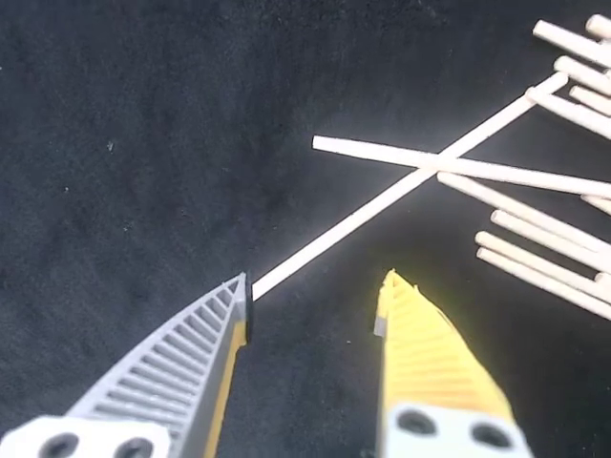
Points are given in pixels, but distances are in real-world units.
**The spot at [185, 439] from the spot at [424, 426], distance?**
1.6 in

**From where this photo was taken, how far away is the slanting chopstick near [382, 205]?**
7.3 in

